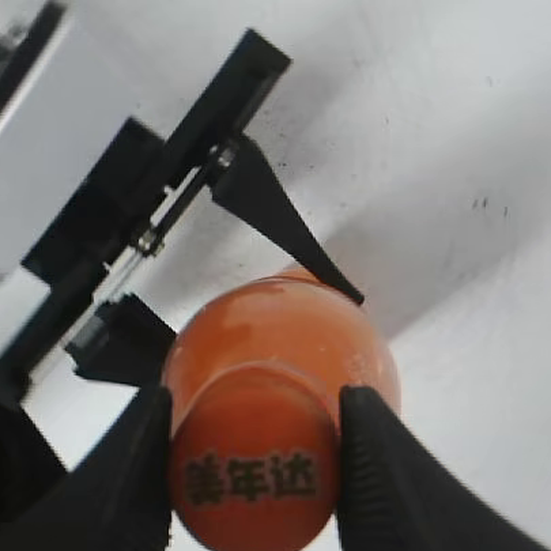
fingertips → the cap at pixel column 255, row 476 (inches):
0.5
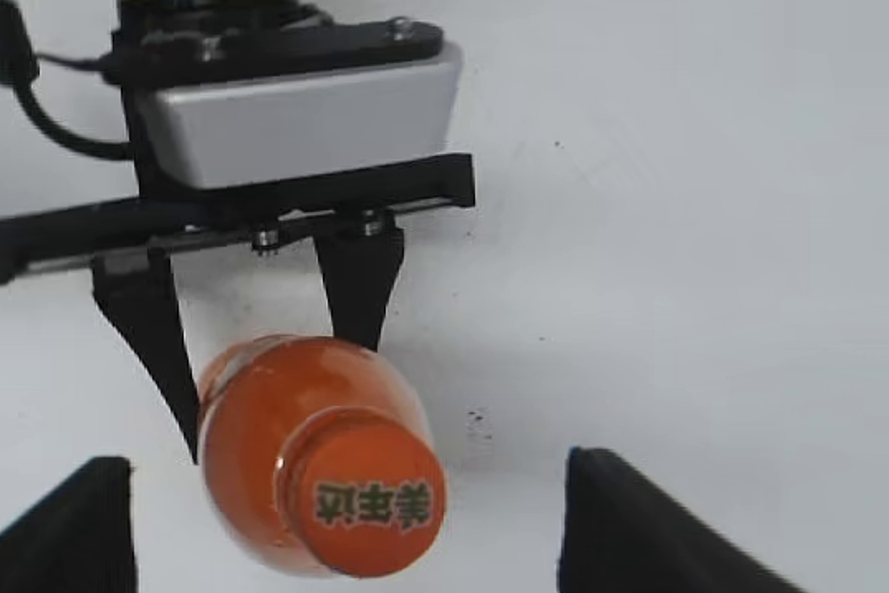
fingertips → the cap at pixel column 363, row 494 (inches):
1.3
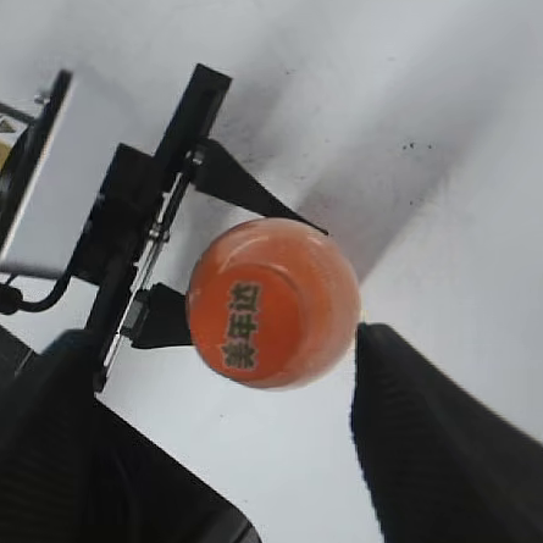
fingertips → the cap (inches):
1.4
